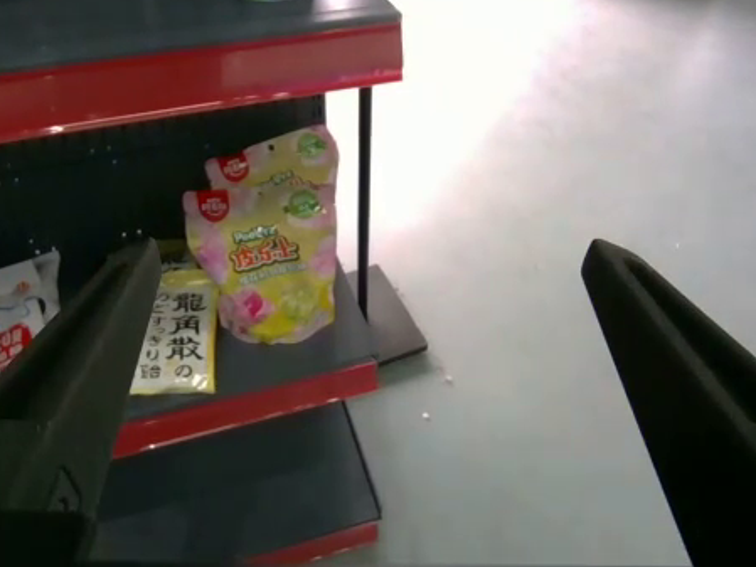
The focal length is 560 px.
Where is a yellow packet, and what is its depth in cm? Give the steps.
Location: (258, 229)
Endpoints: (206, 269), (336, 261)
Span in pixels = √((336 − 206)² + (269 − 261)²) = 130 px
Actual span ≈ 15.3 cm
Depth = focal length × actual span ÷ span in pixels = 560 × 15.3 ÷ 130 = 65.9 cm
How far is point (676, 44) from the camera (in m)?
2.448
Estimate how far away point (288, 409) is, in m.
0.694
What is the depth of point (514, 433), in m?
1.192
